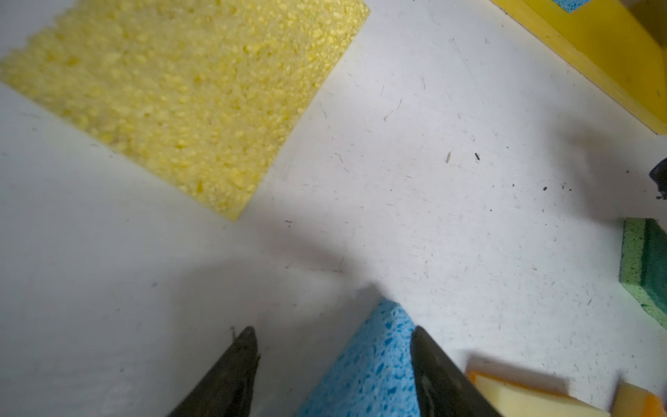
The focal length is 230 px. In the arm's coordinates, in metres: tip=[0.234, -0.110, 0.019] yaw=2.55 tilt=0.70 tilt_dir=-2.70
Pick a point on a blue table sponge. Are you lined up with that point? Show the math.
Blue table sponge: at (375, 360)
Spot straight below the gripper: (315, 324)
Gap right in the image ≈ 0.023 m
Gap up in the image ≈ -0.014 m
Image right, in the arm's axes = (cos(yaw), sin(yaw)) = (cos(2.55), sin(2.55)) = (-0.830, 0.558)
Image up, in the arm's axes = (-sin(yaw), cos(yaw)) = (-0.558, -0.830)
Move = gap right * image right + gap up * image up = 0.023 * (-0.830, 0.558) + (-0.014) * (-0.558, -0.830) = (-0.011, 0.024) m
Goal = tip + move = (0.234, -0.110) + (-0.011, 0.024) = (0.223, -0.086) m
Length of the move = sqrt((-0.011)^2 + 0.024^2) = 0.026 m
Lined up (within 0.02 m)? 0.026 >= 0.02, so no
